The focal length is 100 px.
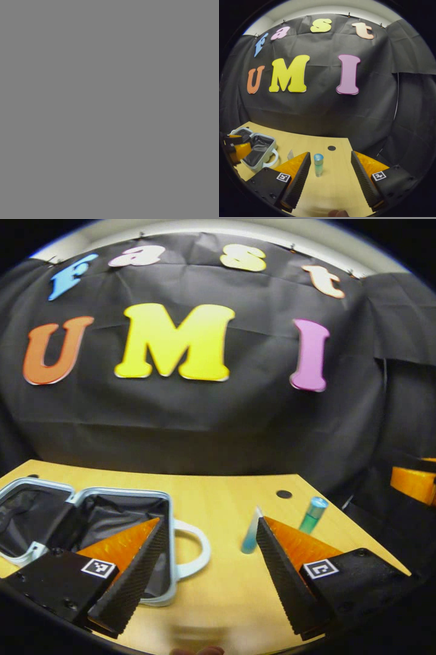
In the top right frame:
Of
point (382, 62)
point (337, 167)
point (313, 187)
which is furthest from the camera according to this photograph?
point (382, 62)

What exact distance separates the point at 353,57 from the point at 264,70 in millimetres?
785

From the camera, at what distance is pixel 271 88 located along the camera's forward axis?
2.366ft

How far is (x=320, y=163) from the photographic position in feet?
1.11

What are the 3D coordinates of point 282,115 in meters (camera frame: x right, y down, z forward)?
(-0.378, 0.060, 0.776)

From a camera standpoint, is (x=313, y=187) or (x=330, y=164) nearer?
(x=313, y=187)

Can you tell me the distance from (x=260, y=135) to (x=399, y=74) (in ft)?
4.33

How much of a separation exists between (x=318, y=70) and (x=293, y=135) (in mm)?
629

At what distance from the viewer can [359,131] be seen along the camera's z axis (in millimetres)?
805

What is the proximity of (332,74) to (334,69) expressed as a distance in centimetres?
5.1

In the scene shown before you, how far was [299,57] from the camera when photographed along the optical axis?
0.68m

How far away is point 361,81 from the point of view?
71.7 cm

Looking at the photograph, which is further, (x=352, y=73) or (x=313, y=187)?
(x=352, y=73)

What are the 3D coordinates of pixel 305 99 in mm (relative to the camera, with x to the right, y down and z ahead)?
(-168, -83, 741)

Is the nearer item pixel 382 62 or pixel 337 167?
pixel 337 167

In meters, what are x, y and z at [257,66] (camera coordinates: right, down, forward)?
(-0.677, -0.488, 0.705)

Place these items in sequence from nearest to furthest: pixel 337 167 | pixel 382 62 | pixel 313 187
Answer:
pixel 313 187, pixel 337 167, pixel 382 62

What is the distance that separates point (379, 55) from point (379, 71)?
0.19m

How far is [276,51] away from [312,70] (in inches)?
17.73

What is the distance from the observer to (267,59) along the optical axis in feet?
2.28

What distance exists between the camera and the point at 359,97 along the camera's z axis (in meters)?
0.74

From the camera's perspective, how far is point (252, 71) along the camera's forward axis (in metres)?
0.72

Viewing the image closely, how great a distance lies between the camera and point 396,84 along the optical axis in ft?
2.45
